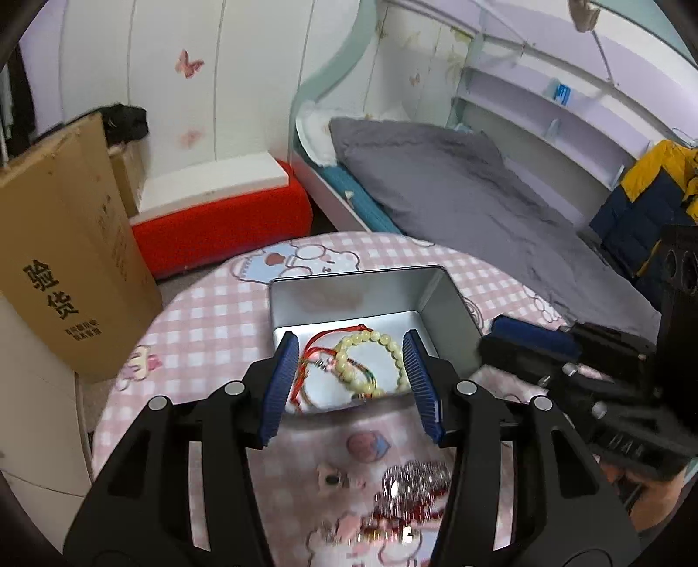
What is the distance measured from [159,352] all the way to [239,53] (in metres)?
1.191

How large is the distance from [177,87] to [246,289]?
1.106m

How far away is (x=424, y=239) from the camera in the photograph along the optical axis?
75.8 cm

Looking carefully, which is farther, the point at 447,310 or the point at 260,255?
the point at 260,255

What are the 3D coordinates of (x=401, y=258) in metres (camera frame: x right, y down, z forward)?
(0.059, -0.012, 0.316)

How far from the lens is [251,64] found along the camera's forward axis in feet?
2.811

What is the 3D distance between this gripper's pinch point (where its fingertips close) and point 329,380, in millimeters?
86

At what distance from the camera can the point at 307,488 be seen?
0.455 ft

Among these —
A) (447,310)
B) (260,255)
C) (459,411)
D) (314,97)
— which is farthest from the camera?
(314,97)

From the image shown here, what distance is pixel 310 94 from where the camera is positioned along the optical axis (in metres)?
1.080

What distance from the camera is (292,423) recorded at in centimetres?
17.2

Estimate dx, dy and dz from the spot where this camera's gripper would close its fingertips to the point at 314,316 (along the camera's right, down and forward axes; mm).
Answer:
(-31, 6, 94)

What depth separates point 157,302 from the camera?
34.00 inches

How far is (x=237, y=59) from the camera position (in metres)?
0.808

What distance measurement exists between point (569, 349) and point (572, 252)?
100.9 cm

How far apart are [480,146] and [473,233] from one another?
2.931 feet

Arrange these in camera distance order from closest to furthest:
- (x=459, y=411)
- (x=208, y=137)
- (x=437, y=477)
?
(x=459, y=411) < (x=437, y=477) < (x=208, y=137)

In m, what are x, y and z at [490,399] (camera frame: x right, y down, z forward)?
(0.042, 0.040, 0.068)

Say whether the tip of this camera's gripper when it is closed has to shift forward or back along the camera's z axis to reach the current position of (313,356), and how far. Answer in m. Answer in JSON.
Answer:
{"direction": "forward", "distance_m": 0.079}

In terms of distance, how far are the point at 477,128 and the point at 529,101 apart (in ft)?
1.568

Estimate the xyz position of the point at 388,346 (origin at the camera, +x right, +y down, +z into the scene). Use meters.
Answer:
(0.032, 0.067, 0.224)

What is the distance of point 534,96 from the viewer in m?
1.047

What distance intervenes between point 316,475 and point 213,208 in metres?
0.976

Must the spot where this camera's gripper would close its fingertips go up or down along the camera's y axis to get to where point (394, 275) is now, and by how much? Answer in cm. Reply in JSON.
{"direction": "up", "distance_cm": 2.9}

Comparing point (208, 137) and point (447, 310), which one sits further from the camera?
point (208, 137)

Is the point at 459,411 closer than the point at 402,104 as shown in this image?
Yes

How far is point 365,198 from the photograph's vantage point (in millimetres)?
926
